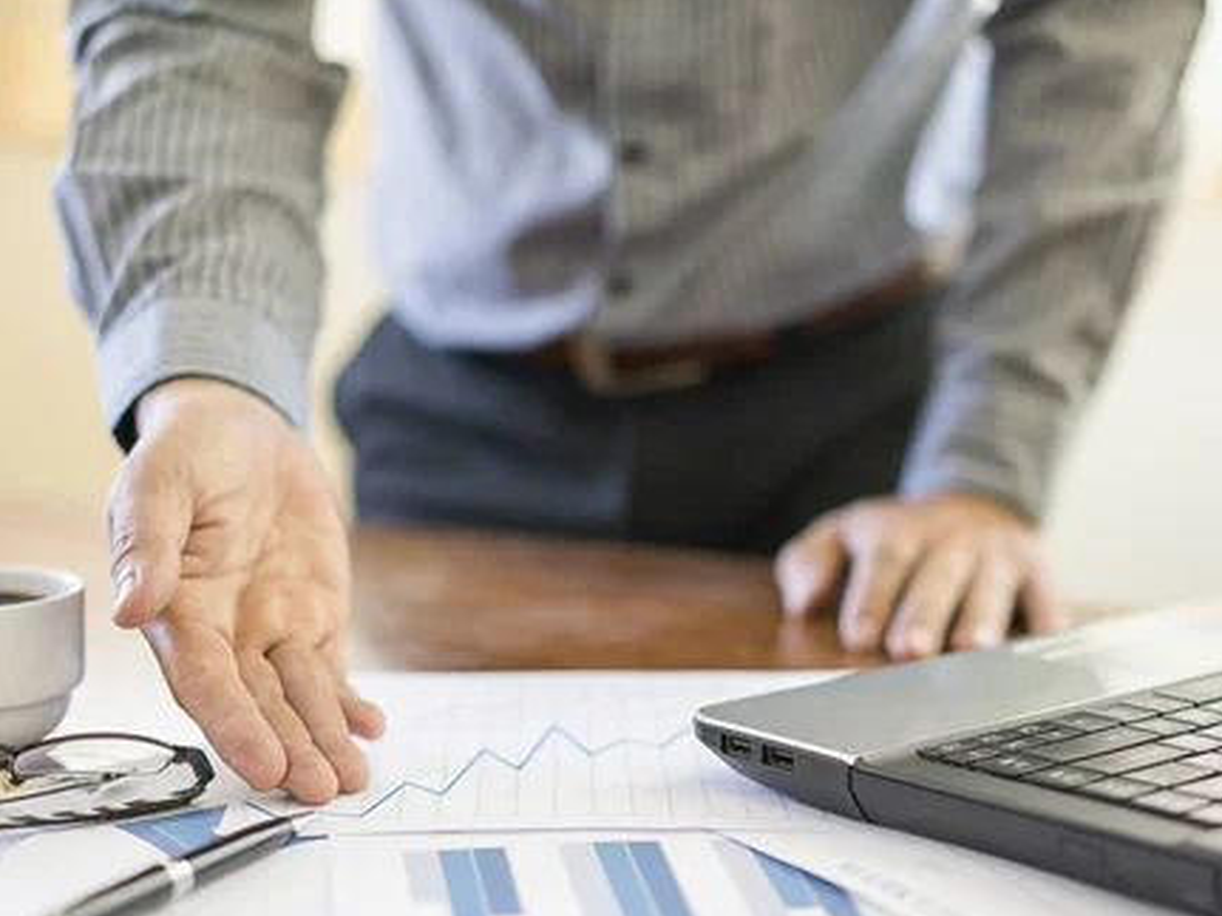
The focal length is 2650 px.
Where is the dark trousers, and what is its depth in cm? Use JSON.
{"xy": [636, 440], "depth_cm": 163.2}
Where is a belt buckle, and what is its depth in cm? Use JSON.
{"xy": [628, 378], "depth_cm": 162.5}
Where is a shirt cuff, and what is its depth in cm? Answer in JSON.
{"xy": [197, 355], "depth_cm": 118.6}
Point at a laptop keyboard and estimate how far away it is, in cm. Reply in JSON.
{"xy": [1186, 750], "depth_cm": 97.9}
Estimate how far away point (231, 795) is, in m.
1.007
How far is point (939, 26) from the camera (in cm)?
166.7
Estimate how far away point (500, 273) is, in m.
1.610
